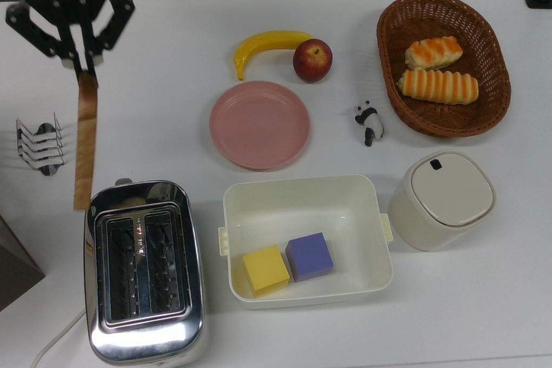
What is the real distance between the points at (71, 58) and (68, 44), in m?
0.02
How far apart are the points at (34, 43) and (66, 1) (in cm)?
5.7
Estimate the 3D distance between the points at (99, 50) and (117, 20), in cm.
4.1
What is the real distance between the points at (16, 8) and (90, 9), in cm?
7.1
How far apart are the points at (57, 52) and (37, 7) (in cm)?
5.2
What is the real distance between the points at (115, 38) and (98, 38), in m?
0.02
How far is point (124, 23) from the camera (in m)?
0.51
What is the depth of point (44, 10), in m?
0.48
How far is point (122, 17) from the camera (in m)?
0.51
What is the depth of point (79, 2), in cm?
47.8
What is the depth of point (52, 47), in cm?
50.4
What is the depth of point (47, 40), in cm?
51.6
